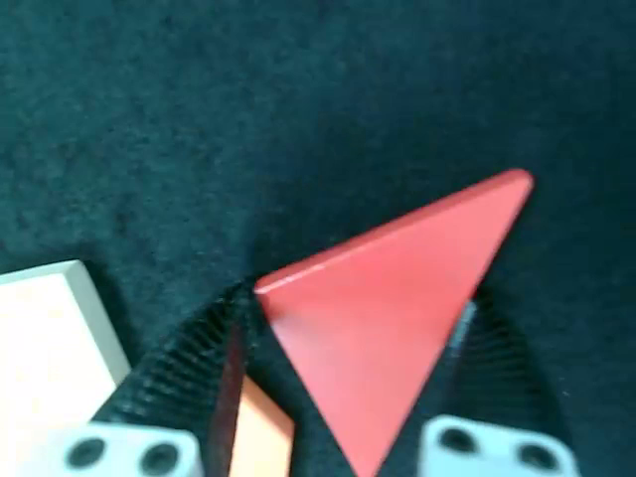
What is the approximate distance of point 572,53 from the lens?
8.9 cm

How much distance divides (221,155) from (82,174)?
0.034 m

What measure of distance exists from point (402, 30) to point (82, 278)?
0.095m

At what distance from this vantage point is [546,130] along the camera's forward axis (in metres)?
0.095

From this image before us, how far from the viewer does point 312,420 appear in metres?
0.129

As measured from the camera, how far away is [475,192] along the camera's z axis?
0.097 metres

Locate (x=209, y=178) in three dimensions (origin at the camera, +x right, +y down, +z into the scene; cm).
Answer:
(-2.4, -1.2, 10.5)

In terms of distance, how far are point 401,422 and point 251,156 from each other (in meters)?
0.083

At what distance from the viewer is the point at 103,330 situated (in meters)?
0.119

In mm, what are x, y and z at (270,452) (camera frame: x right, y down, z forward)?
(-11, 59, 121)

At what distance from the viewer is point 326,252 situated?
106 mm

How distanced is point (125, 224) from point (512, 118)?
0.092 m

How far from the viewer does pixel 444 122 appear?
96 mm

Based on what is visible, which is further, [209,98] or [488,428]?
[209,98]

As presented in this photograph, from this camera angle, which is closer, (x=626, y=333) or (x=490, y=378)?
(x=490, y=378)

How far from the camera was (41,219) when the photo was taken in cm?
11.2

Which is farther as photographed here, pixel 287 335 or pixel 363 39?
pixel 287 335

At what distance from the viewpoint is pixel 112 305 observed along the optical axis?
12.0 cm

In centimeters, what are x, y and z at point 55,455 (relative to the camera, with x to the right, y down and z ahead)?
(-4.2, 3.6, 7.3)

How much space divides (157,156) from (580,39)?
0.092 metres
